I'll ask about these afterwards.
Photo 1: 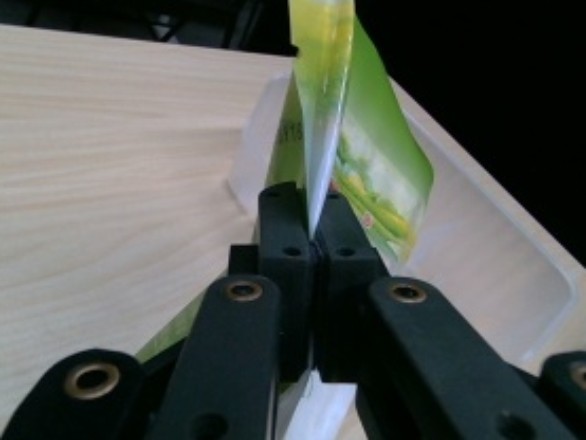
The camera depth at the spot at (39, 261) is 24.3 centimetres.
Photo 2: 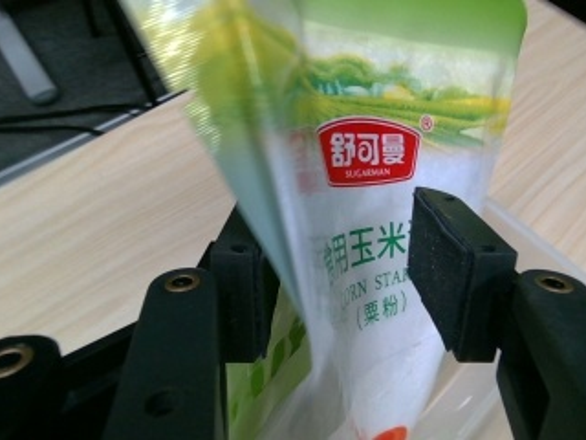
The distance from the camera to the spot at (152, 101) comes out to 103.0 centimetres.
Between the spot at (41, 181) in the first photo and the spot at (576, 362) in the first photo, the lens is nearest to the spot at (576, 362) in the first photo.
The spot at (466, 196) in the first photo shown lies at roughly 36.9 centimetres from the camera.
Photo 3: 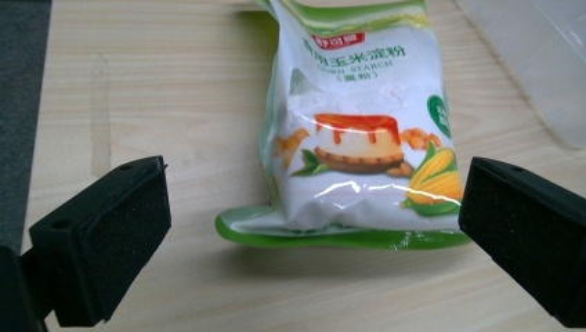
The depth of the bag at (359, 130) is 13.8 centimetres.
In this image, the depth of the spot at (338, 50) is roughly 19.9 centimetres.
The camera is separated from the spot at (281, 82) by 14.5 centimetres.
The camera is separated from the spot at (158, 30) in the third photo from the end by 165.4 centimetres.
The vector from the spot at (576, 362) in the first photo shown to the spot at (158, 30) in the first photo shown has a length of 182.3 centimetres.
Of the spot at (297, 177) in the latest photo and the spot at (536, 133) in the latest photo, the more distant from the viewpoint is the spot at (536, 133) in the latest photo.
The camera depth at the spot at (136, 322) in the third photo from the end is 24.8 centimetres.
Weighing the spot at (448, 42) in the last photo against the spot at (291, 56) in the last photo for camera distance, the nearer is the spot at (291, 56) in the last photo.
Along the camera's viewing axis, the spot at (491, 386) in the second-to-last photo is 21.0 centimetres out.
